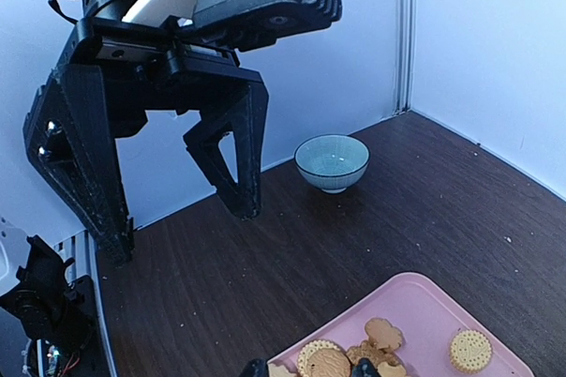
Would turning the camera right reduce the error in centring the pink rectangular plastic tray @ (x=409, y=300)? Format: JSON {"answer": "yes"}
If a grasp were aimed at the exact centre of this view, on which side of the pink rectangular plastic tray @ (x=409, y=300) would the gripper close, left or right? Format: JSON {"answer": "left"}
